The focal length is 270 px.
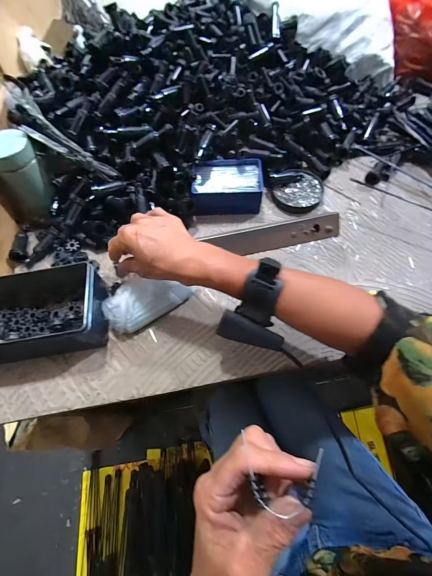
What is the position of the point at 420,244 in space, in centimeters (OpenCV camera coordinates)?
(32.0, -6.8, 42.0)

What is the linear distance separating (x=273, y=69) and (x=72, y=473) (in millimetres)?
1300

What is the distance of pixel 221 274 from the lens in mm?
276

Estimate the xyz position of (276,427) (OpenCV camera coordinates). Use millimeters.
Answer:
(115, 266, 512)

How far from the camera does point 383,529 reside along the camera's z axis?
1.245 ft

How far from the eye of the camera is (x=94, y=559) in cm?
85.9

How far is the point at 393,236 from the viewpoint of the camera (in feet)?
1.40

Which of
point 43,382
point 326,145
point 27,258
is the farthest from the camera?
point 326,145

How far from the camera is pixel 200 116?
1.434 feet

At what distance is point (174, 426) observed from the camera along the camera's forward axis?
3.518ft

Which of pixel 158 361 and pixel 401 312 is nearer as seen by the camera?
pixel 401 312

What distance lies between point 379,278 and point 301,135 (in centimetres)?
28.4

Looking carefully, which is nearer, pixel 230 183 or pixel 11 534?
pixel 230 183

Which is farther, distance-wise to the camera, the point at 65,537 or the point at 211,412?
the point at 65,537

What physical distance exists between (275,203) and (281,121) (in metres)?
0.15

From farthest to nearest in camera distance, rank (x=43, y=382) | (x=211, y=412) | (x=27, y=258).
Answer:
(x=211, y=412)
(x=27, y=258)
(x=43, y=382)

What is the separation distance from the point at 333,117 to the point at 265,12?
21.6cm

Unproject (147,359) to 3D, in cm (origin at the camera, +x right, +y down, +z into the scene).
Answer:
(-8.7, 9.1, 34.1)

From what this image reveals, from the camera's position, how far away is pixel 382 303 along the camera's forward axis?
9.51 inches

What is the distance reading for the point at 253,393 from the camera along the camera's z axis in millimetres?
546

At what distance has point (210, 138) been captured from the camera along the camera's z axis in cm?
42.2

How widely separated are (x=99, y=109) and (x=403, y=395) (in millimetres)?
531

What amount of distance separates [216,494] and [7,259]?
0.43m
